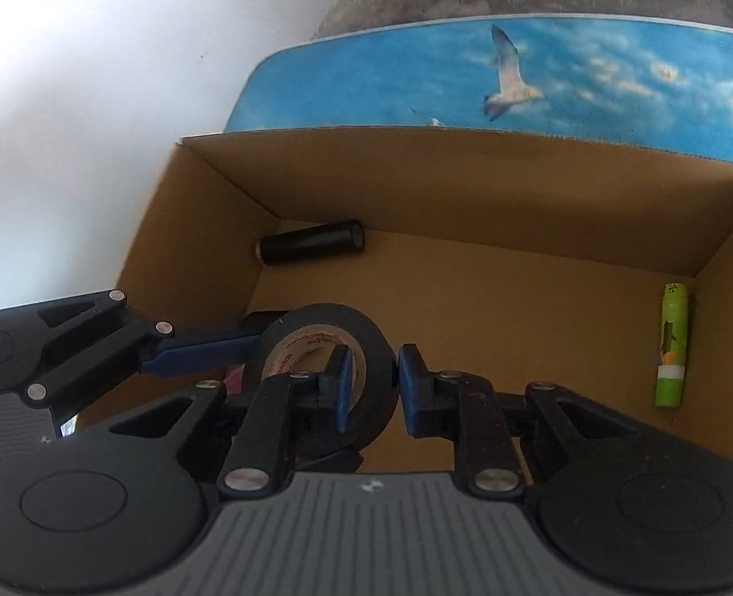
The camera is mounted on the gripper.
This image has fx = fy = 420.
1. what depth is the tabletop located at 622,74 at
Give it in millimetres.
244 mm.
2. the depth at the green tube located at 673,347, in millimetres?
180 mm.
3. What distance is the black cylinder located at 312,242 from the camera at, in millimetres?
288 mm.
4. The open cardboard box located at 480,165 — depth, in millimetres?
174 mm.
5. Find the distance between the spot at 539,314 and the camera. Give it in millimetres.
232 mm.
